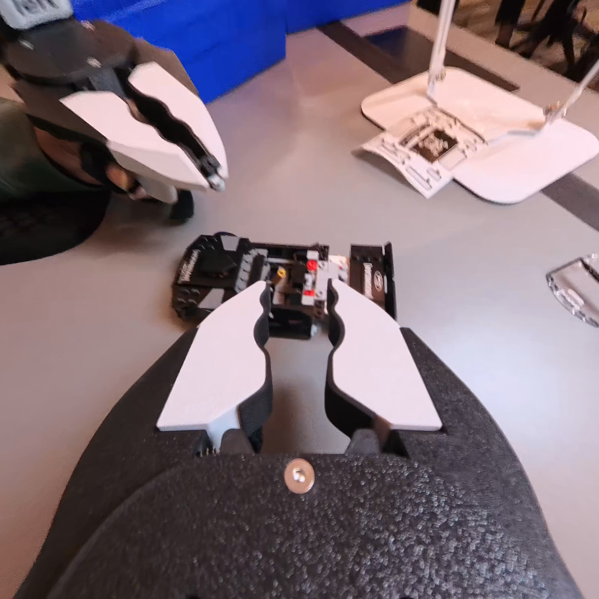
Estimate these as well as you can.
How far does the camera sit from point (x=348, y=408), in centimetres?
Approximately 6.9 centimetres.
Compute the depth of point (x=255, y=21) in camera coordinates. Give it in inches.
About 12.9 inches from the camera.
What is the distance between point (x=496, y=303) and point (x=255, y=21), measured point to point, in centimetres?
They're about 44.1 centimetres apart.
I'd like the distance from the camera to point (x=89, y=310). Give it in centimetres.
Roughly 21.0 centimetres from the viewpoint.
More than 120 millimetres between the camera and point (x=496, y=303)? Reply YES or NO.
YES.
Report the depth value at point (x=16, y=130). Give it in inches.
Around 7.9 inches.
